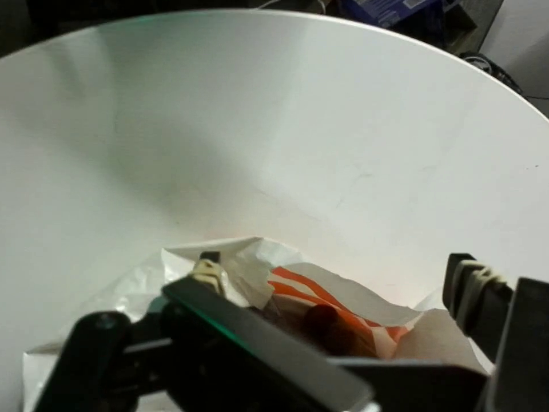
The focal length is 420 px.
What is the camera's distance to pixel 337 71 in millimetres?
329

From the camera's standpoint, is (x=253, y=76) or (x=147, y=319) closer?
(x=147, y=319)

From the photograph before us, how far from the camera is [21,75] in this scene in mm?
297

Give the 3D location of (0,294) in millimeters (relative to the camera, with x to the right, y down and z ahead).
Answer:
(-235, 76, 349)

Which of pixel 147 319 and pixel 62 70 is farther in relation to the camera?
pixel 62 70

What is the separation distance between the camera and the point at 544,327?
0.336 feet

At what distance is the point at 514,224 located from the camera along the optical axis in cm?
40.4

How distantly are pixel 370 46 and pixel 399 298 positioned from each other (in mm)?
236

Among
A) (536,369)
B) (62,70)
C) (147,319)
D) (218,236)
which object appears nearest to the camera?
(536,369)

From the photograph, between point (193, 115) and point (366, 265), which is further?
point (366, 265)

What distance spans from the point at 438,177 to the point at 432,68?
0.093 meters

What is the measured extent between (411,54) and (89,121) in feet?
0.831

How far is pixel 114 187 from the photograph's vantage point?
0.334m

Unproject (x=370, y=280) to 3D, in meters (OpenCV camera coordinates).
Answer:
(0.091, 0.070, 0.402)

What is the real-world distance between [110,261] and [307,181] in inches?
7.18

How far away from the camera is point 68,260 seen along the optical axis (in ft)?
1.141

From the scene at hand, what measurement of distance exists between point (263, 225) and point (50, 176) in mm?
177

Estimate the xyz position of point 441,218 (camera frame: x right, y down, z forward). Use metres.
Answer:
(0.151, 0.012, 0.390)

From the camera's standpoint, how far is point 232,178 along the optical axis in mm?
346

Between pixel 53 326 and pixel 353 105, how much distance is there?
324 mm

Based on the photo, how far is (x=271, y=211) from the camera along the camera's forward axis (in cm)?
36.2

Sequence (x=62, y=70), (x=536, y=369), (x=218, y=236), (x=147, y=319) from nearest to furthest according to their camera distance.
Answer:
(x=536, y=369) < (x=147, y=319) < (x=62, y=70) < (x=218, y=236)

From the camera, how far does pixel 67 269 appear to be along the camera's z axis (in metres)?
0.351
